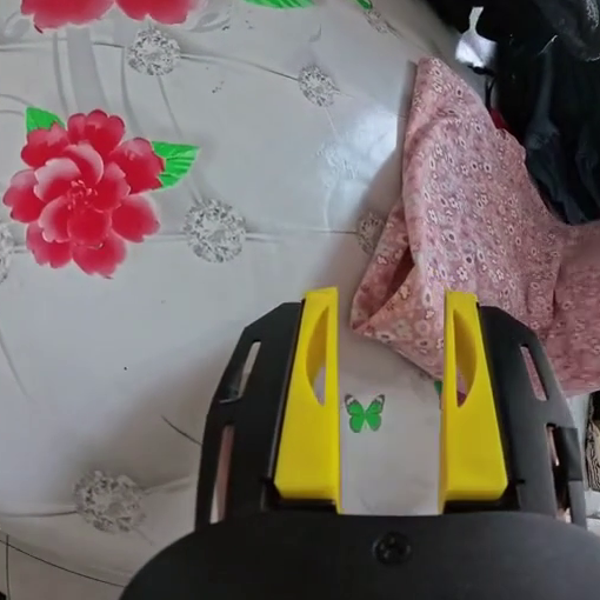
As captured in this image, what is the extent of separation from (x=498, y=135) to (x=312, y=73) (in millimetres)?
319

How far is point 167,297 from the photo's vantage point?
192mm

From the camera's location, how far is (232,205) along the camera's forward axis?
21.8 centimetres

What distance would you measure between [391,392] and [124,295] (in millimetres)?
214

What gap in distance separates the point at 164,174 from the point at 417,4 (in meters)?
0.477

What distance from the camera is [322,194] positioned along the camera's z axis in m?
0.258

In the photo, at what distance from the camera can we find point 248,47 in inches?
8.82

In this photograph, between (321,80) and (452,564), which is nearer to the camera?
(452,564)

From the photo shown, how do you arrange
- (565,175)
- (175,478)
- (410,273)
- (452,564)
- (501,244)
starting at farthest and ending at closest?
(565,175), (501,244), (410,273), (175,478), (452,564)

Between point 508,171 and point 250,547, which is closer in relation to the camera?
point 250,547

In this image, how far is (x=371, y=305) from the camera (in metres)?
0.261

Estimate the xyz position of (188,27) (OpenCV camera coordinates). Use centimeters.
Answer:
(-9.9, -19.6, 19.8)

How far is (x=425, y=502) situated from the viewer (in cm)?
27.2

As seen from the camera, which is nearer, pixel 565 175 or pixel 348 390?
pixel 348 390

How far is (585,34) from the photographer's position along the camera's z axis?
29.4cm

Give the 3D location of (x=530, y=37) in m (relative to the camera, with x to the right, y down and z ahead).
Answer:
(0.376, -0.493, 0.383)

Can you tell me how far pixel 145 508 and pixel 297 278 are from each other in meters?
0.181

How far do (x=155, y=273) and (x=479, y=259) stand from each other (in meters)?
0.333

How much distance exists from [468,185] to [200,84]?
12.88 inches

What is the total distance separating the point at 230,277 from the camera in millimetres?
214

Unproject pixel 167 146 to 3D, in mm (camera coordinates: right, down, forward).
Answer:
(-89, -93, 195)

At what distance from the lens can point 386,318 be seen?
0.243 meters

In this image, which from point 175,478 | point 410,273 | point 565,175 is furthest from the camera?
point 565,175
